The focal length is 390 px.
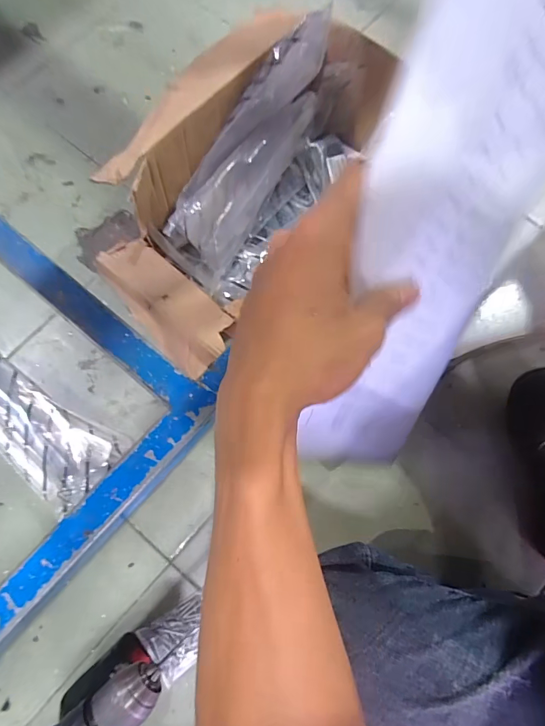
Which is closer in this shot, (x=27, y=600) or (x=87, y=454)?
(x=27, y=600)

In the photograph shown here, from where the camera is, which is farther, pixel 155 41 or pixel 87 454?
pixel 155 41

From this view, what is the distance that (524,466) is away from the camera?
543mm

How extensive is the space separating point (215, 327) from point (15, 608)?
14.85 inches

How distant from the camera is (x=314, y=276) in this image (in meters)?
0.193

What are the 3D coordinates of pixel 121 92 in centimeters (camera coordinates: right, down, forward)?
(-28.8, -47.6, 79.0)

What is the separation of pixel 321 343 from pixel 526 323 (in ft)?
2.057

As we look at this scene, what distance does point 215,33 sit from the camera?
864 mm

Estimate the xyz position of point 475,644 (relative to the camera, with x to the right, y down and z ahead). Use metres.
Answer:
(0.109, 0.155, 0.198)

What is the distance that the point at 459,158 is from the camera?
0.781ft

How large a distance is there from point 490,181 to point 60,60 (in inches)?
34.79

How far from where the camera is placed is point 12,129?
0.718m

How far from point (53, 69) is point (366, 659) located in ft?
3.344

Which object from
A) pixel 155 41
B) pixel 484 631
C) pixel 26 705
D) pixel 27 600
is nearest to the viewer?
pixel 484 631

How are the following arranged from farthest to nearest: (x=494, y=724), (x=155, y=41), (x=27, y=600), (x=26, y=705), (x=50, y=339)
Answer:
(x=155, y=41) → (x=50, y=339) → (x=26, y=705) → (x=27, y=600) → (x=494, y=724)

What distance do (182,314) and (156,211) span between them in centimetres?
17.7

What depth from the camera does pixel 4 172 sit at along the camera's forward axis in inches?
27.30

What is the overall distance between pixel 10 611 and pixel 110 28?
99.6 cm

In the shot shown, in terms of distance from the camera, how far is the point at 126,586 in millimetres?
459

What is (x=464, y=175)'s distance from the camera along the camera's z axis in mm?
245

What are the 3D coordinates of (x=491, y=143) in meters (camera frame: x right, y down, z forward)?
(0.111, -0.108, 0.245)

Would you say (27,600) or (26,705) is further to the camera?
(26,705)

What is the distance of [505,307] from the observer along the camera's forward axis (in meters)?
0.693
